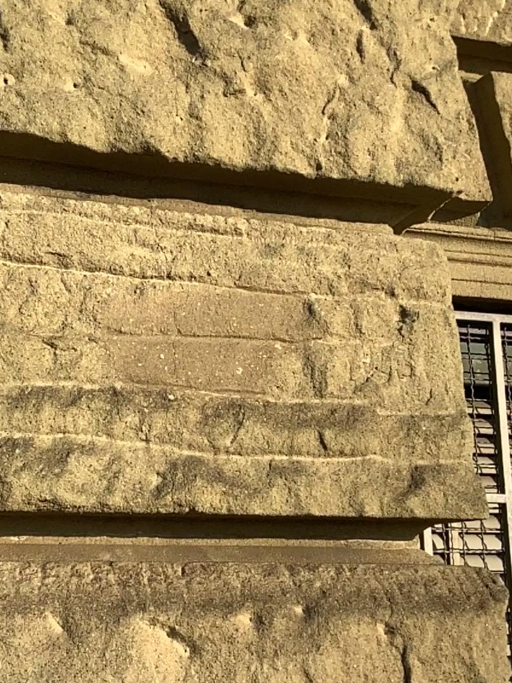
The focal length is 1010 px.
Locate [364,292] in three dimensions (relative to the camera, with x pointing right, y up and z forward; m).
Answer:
(0.16, 0.07, 1.53)

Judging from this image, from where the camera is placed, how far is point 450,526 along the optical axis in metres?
1.56

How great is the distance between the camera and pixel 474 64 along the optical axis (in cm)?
216

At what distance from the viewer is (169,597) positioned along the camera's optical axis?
127cm

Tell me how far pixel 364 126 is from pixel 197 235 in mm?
327

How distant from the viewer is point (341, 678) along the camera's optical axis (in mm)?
1323

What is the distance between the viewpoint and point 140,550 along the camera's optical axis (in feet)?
4.39

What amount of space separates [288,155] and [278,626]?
679mm

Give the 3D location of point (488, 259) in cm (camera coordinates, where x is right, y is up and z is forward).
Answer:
(48, 17, 214)

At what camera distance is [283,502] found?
1.36 meters

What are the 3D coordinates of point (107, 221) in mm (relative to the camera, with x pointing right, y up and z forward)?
(-208, 168, 1410)

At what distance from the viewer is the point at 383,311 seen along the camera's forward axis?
1529 millimetres

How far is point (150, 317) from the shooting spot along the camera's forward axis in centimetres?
139

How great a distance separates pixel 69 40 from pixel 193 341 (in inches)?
18.0

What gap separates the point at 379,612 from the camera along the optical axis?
4.47 ft
